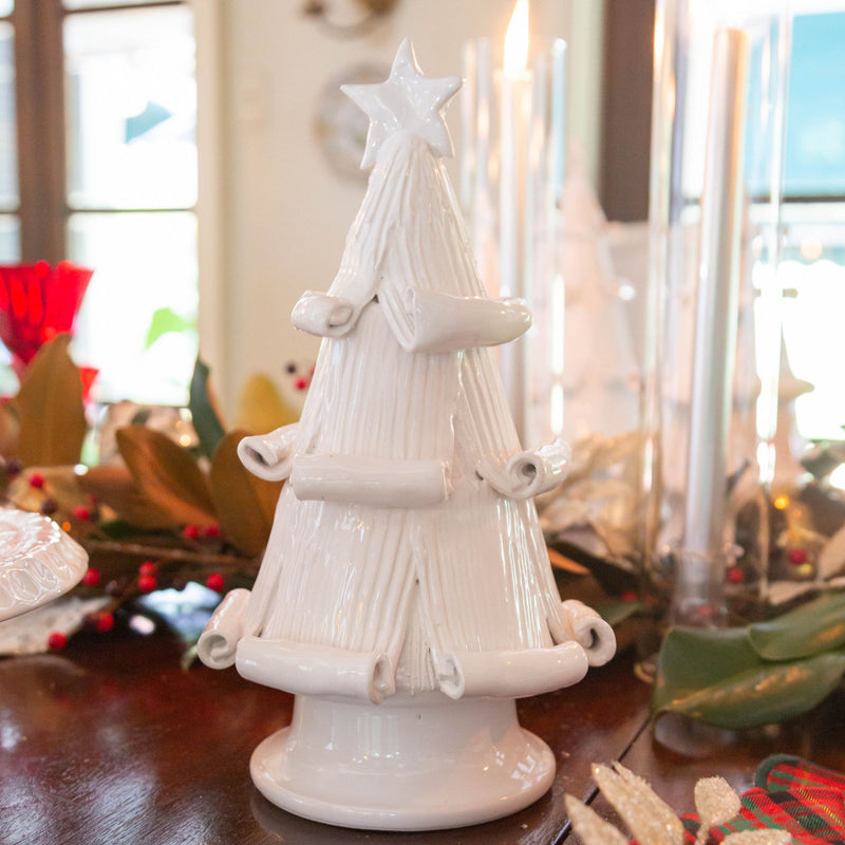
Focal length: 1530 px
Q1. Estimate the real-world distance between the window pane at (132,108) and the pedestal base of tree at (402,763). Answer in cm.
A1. 252.8 cm

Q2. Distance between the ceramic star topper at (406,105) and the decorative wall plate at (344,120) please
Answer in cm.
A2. 193.7 cm

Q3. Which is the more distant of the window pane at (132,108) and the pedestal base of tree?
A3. The window pane

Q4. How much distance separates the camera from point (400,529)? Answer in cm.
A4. 73.5 cm

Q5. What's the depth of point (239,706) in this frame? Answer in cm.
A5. 86.8 cm

